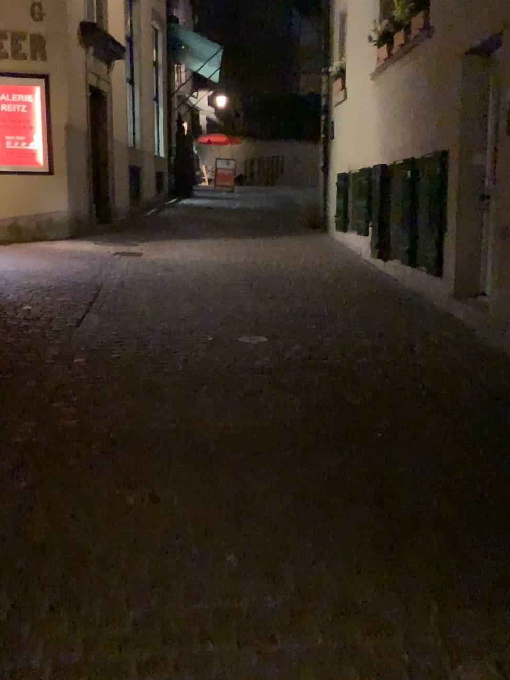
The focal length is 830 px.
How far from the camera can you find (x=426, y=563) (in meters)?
2.63

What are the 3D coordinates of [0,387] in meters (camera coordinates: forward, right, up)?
(4.58, -1.42, -0.27)

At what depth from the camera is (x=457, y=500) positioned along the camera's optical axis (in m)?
3.10

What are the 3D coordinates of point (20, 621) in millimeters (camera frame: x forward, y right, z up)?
(2328, -671, -805)

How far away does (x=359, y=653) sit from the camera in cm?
215

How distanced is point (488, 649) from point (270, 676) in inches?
23.0

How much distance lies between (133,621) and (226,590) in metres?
0.31

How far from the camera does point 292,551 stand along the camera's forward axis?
272cm

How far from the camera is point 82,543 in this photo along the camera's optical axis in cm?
279

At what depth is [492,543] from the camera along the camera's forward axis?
275 cm

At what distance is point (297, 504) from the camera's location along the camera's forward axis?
3.10 m

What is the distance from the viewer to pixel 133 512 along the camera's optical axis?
304 centimetres

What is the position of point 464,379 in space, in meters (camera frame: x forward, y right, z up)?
(4.62, 1.17, -0.22)

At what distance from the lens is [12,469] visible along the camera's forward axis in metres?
3.45
